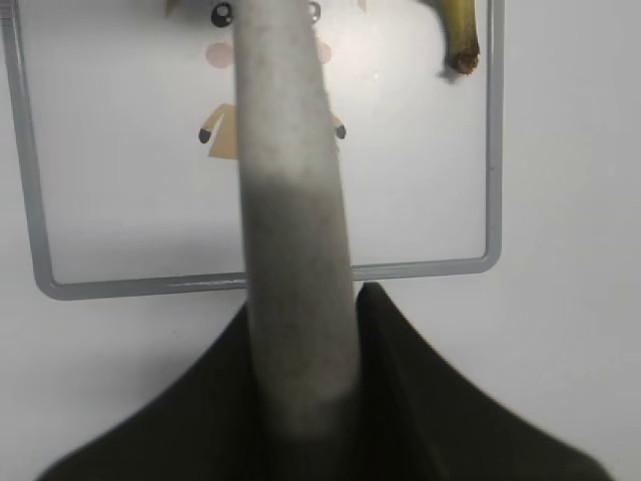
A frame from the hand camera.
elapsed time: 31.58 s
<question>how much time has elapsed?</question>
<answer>31.58 s</answer>
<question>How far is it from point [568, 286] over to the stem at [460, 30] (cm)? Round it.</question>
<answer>14</answer>
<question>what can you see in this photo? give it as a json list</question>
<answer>["white board or tray with grey edge", "banana", "long grey blurry bar", "black gripper part", "white surface"]</answer>
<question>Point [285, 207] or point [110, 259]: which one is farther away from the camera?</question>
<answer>point [110, 259]</answer>
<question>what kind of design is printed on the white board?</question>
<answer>a cartoon animal character</answer>
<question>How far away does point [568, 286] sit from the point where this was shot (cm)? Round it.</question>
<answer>26</answer>
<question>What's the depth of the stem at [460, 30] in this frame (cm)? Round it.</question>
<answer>22</answer>
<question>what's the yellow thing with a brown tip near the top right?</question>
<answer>looks like a banana</answer>
